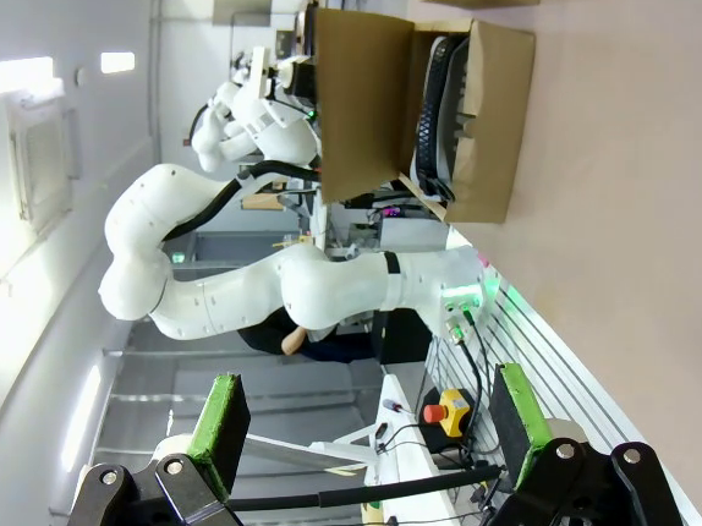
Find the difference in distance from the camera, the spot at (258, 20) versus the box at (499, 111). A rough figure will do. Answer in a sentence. It's 4.6m deeper.
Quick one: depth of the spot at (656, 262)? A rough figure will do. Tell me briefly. 0.3m or so.
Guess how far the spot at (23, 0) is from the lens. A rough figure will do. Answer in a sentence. It's roughly 2.0m from the lens.
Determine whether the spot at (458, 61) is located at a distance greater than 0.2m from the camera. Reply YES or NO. YES
